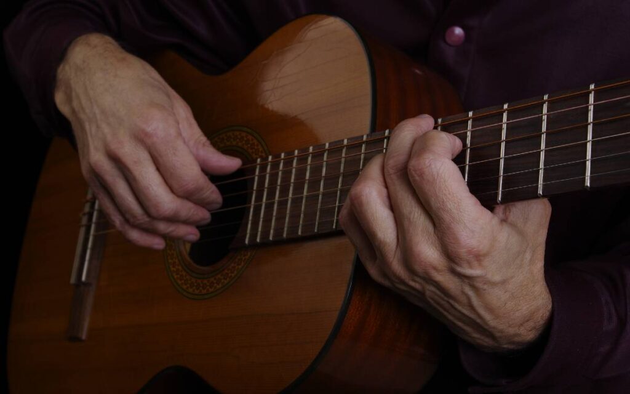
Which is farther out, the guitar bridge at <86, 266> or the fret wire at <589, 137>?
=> the guitar bridge
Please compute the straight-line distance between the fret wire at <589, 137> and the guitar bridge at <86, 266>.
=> 19.2 inches
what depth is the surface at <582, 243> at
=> 28.1 inches
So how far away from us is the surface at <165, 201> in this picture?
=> 28.6 inches
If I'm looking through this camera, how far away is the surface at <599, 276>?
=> 25.0 inches
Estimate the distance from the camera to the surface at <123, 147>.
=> 28.6 inches
